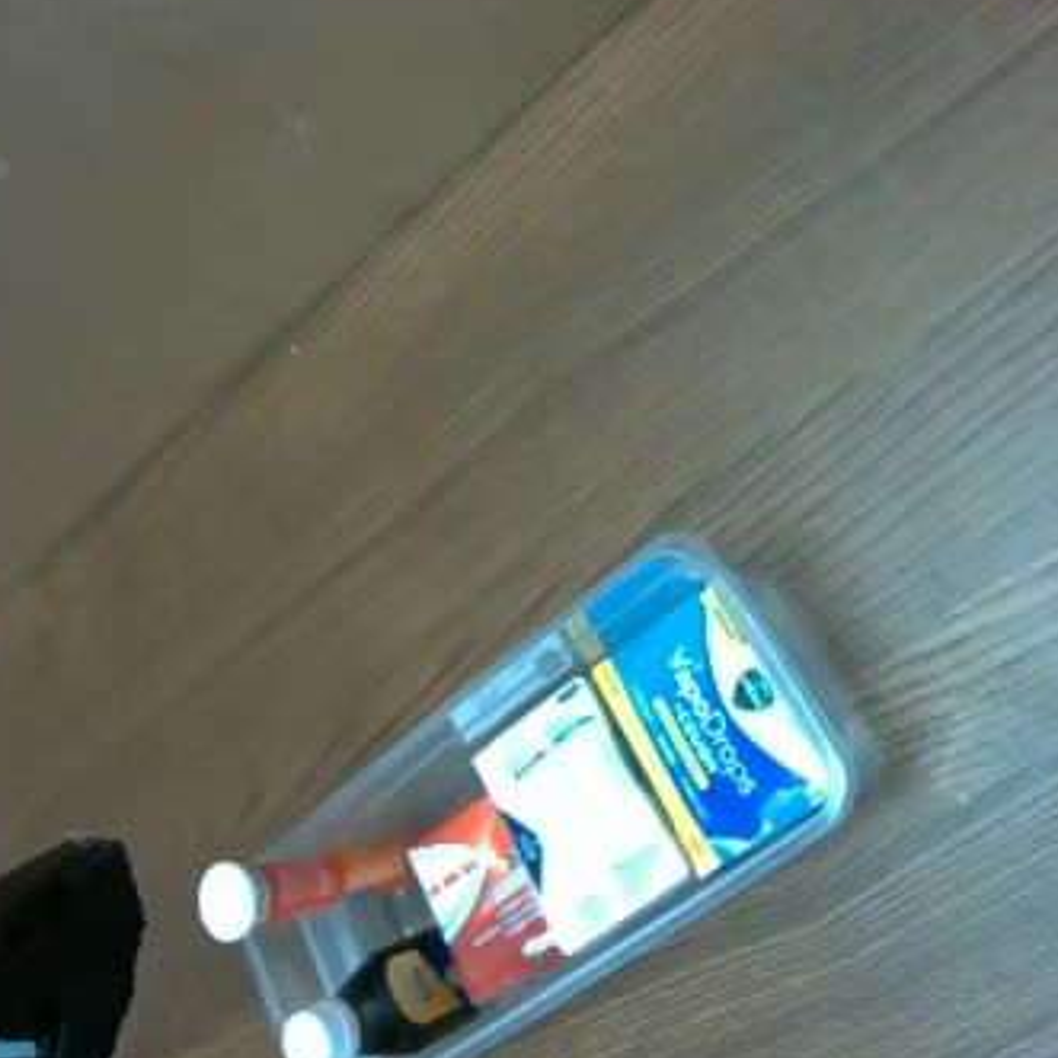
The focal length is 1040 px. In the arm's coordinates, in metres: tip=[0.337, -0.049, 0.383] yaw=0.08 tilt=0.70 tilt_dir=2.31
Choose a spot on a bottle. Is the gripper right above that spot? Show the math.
Bottle: at (250, 893)
Spot straight below the gripper: (1048, 691)
Offset right in the image ≈ -0.326 m
Offset up in the image ≈ -0.094 m
Image right, in the arm's axes = (cos(yaw), sin(yaw)) = (cos(0.08), sin(0.08)) = (0.997, 0.080)
Image up, in the arm's axes = (-sin(yaw), cos(yaw)) = (-0.080, 0.997)
Move = offset right × image right + offset up × image up = -0.326 × (0.997, 0.080) + (-0.094) × (-0.080, 0.997) = (-0.318, -0.120) m
Target = tip + move = (0.337, -0.049) + (-0.318, -0.120) = (0.019, -0.169) m
Length of the move = √((-0.318)² + (-0.120)²) = 0.340 m
Lined up (within 0.02 m)? 0.340 ≥ 0.02, so no
